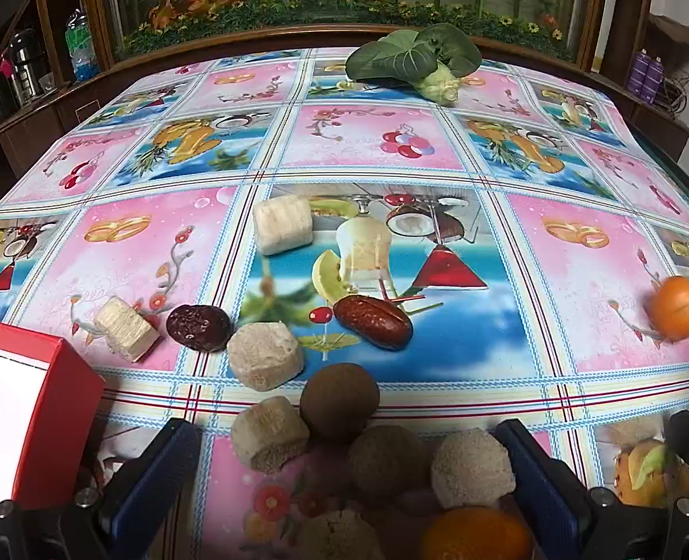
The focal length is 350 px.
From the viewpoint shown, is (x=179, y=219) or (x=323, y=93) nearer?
(x=179, y=219)

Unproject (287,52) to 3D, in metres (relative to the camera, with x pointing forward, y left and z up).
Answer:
(0.428, 0.081, 0.332)

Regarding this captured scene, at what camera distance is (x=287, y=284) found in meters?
0.15

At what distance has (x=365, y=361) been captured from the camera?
0.13 meters

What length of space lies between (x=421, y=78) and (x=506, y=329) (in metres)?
0.29

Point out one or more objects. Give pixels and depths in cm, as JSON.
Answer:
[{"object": "red box", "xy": [64, 385], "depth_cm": 8.3}, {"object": "round brown fruit", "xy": [339, 402], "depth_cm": 10.1}, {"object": "orange", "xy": [475, 554], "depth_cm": 6.1}, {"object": "leafy green vegetable", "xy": [415, 57], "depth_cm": 30.4}]

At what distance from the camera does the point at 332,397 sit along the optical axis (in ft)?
0.34

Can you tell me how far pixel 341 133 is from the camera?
0.862ft

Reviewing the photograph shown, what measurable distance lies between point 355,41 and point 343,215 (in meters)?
1.08

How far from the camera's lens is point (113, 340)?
4.50 inches

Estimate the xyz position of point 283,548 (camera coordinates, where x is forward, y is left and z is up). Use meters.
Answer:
(0.083, 0.019, -0.080)

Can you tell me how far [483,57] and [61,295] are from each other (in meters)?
1.30

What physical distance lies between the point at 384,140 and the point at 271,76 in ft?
0.75

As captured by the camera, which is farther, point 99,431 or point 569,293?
point 569,293

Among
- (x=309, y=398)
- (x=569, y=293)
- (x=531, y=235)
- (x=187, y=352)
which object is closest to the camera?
(x=309, y=398)

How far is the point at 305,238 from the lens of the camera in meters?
0.16

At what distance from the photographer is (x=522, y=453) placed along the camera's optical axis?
0.08 meters

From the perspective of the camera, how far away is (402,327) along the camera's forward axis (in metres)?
0.13
